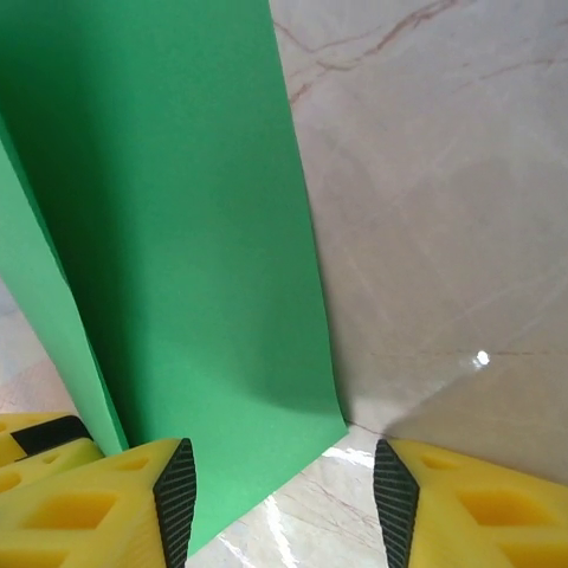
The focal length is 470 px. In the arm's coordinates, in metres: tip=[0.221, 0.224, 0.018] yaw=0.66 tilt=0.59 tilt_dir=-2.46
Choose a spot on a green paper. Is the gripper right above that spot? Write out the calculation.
Green paper: pixel (144, 115)
Where the gripper would land: (308, 432)
Gap right in the image ≈ -0.036 m
Gap up in the image ≈ 0.062 m
Image right, in the arm's axes = (cos(yaw), sin(yaw)) = (cos(0.66), sin(0.66)) = (0.790, 0.613)
Image up, in the arm's axes = (-sin(yaw), cos(yaw)) = (-0.613, 0.790)
Move = gap right × image right + gap up × image up = -0.036 × (0.790, 0.613) + 0.062 × (-0.613, 0.790) = (-0.066, 0.027) m
Target = tip + move = (0.221, 0.224) + (-0.066, 0.027) = (0.155, 0.251) m
Distance to move = √((-0.066)² + 0.027²) = 0.071 m
Lined up (within 0.02 m)? 0.071 ≥ 0.02, so no
